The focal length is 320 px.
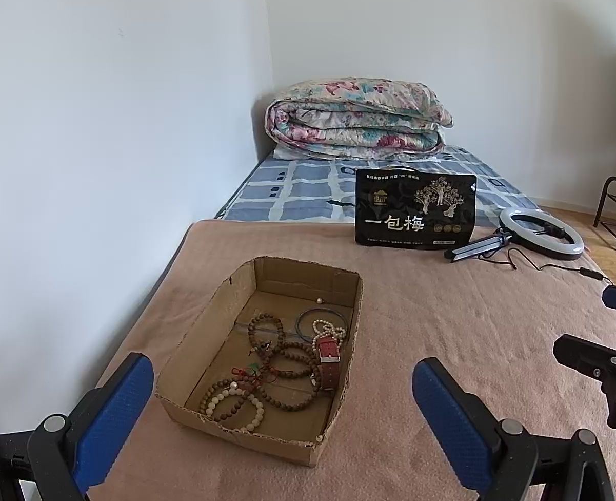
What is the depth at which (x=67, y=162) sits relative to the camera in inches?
11.61

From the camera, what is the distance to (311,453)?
22.5 cm

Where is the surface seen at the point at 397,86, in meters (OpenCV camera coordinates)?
(0.356, -0.631, 1.072)

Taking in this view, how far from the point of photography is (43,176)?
0.257 metres

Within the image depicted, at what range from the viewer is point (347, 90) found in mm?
1076

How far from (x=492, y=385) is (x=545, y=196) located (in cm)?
197.6

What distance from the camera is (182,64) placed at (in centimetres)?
55.9

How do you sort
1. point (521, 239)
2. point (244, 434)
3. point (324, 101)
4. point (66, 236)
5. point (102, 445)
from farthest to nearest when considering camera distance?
point (324, 101) → point (521, 239) → point (66, 236) → point (244, 434) → point (102, 445)

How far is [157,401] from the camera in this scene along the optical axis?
1.014ft

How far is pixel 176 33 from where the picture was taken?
50.7 cm

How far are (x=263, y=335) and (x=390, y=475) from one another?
23.6 centimetres

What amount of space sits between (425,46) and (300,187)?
3.836ft

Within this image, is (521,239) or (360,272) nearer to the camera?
(360,272)

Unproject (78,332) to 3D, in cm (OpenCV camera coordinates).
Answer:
(-29.2, 10.3, 31.7)

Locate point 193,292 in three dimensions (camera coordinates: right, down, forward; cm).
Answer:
(-18.6, 6.8, 48.7)

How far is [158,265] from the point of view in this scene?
1.731ft

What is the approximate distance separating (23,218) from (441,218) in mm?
641

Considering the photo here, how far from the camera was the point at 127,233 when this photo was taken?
1.429 feet

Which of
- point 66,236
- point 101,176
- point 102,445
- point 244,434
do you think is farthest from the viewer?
point 101,176

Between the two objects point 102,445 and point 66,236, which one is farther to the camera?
point 66,236

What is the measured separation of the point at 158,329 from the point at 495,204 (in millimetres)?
936

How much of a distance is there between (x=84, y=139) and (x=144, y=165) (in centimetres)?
15.1

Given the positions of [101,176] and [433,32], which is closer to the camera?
[101,176]
